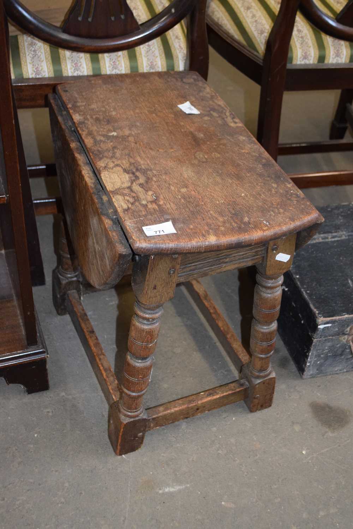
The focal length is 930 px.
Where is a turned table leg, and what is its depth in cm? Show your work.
Pixel: (141, 348)
Edges: (120, 455), (159, 256)
Size in the image = sqrt((159 - 120)**2 + (455 - 256)**2) = 203 px
Physical size ~ 37.3 cm
Distance = focal length * physical size / size in the image = 930 * 37.3 / 203 = 170.9 cm
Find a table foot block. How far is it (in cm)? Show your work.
Pixel: (258, 389)
Edges: (249, 364), (262, 409)
Size in the image = sqrt((262 - 249)**2 + (409 - 364)**2) = 47 px
Physical size ~ 9.8 cm
Distance = focal length * physical size / size in the image = 930 * 9.8 / 47 = 193.9 cm
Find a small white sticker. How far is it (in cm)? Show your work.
Pixel: (159, 229)
Edges: (143, 230), (174, 227)
Size in the image = sqrt((174 - 143)**2 + (230 - 227)**2) = 31 px
Physical size ~ 5.2 cm
Distance = focal length * physical size / size in the image = 930 * 5.2 / 31 = 156.0 cm
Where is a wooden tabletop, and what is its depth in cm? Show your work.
Pixel: (181, 165)
Edges: (63, 84), (287, 232)
Size in the image = sqrt((287 - 63)**2 + (232 - 84)**2) = 268 px
Physical size ~ 49.3 cm
Distance = focal length * physical size / size in the image = 930 * 49.3 / 268 = 171.1 cm
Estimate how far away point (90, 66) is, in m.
1.980
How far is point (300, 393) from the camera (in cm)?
203.8
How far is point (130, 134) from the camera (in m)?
1.761
